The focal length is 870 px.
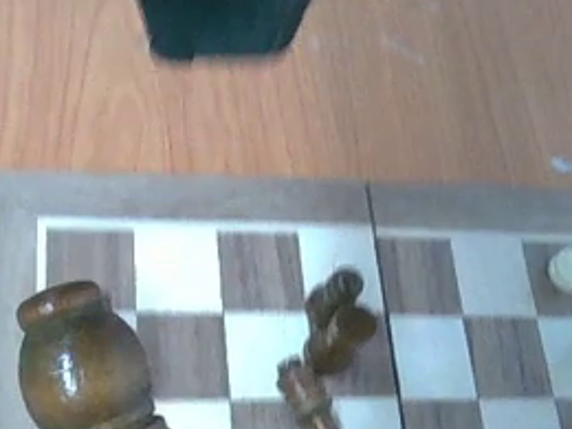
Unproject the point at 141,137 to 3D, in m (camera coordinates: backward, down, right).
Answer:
(-0.344, -0.030, -0.058)

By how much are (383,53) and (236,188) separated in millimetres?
119

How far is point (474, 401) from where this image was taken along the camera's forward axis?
0.302 metres

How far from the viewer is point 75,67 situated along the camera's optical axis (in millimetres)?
351

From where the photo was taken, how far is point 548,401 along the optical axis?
1.019 feet

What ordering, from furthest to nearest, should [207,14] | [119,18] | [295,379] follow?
1. [119,18]
2. [295,379]
3. [207,14]

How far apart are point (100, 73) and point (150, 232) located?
0.089m

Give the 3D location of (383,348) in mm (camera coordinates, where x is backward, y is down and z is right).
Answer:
(-302, 47, 33)

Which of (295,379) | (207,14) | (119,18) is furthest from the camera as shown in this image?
(119,18)

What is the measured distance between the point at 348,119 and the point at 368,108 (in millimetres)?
12

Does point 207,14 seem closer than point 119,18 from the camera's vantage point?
Yes

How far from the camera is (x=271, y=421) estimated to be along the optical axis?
278 millimetres

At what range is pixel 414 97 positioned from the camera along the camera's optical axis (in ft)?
1.283

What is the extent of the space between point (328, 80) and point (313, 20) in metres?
0.031

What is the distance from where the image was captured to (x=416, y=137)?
38.1cm

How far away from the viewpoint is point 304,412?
27.1 cm

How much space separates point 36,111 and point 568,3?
0.263m

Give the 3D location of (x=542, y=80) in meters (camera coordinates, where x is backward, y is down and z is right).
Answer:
(-0.416, -0.060, 0.115)

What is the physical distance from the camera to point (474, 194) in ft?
1.125

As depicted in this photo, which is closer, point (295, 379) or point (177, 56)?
point (177, 56)

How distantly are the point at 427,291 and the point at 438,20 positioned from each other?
0.154 metres

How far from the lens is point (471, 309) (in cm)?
31.9
